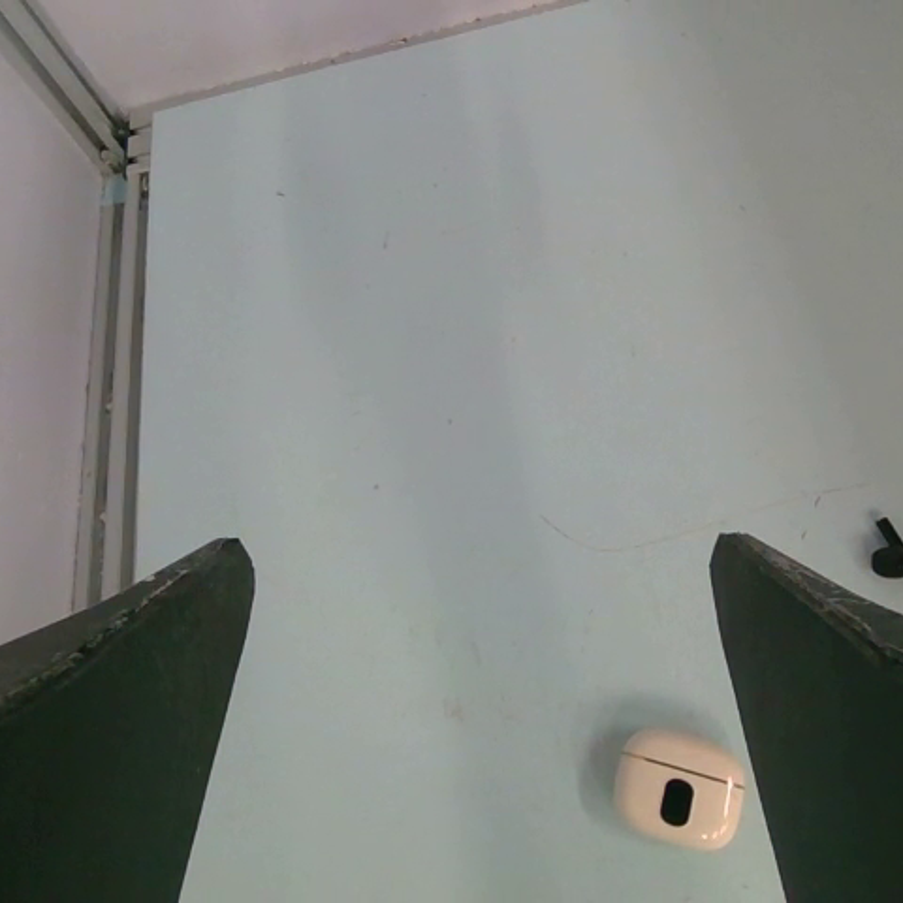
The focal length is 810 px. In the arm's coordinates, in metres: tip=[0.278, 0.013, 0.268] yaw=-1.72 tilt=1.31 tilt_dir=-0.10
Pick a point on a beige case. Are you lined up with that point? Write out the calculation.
Beige case: pixel (681, 787)
Where the gripper would land if it went straight down: (588, 722)
Gap right in the image ≈ 0.040 m
Gap up in the image ≈ -0.030 m
Image right, in the arm's axes = (cos(yaw), sin(yaw)) = (cos(-1.72), sin(-1.72)) = (-0.149, -0.989)
Image up, in the arm's axes = (-sin(yaw), cos(yaw)) = (0.989, -0.149)
Move = gap right * image right + gap up * image up = 0.040 * (-0.149, -0.989) + (-0.030) * (0.989, -0.149) = (-0.036, -0.035) m
New position = tip + move = (0.278, 0.013) + (-0.036, -0.035) = (0.242, -0.022) m
Distance to move = sqrt((-0.036)^2 + (-0.035)^2) = 0.050 m
Lined up (within 0.02 m)? 0.050 >= 0.02, so no
